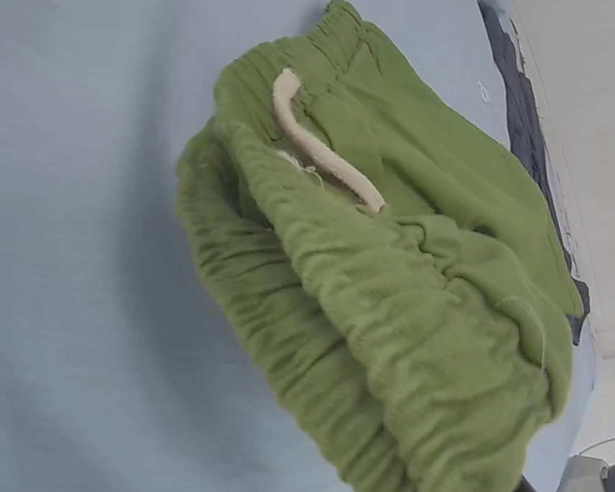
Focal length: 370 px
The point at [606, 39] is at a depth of 75.3 cm.
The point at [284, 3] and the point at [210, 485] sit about 24.0 cm from each other.
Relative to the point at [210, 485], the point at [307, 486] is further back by 2.3 cm.
